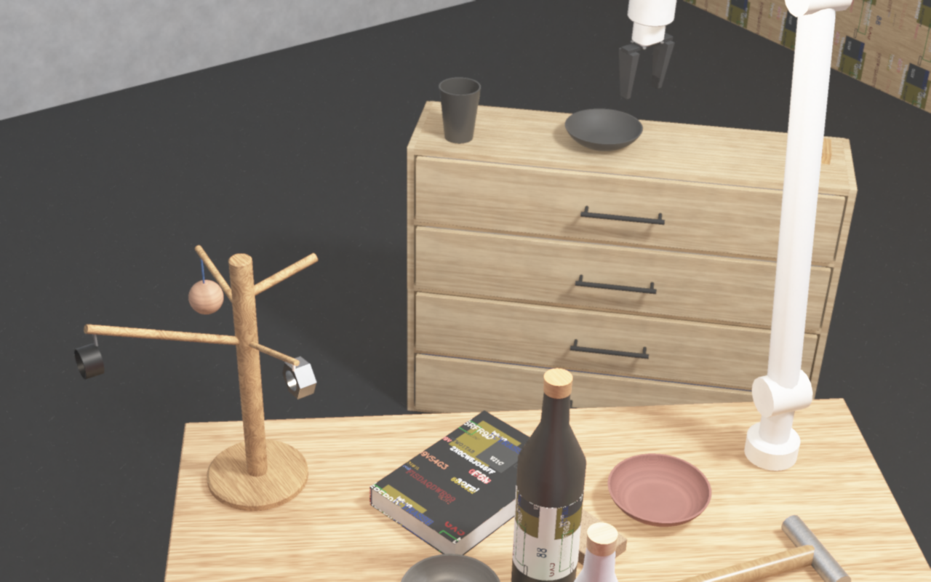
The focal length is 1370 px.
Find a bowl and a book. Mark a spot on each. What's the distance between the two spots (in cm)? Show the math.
Bowl: at (659, 489), depth ≈ 174.0 cm
Book: at (456, 486), depth ≈ 169.9 cm
Gap across the image ≈ 25.9 cm
Depth gap = 174.0 - 169.9 = 4.1 cm
Distance = √(gap across the image² + depth gap²) = √(25.9² + 4.1²) = 26.2 cm
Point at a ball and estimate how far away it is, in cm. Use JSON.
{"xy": [206, 297], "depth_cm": 169.1}
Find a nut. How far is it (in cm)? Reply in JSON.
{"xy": [299, 378], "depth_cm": 152.7}
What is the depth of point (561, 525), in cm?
151.1
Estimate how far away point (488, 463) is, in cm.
173.7
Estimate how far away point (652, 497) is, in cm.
172.8
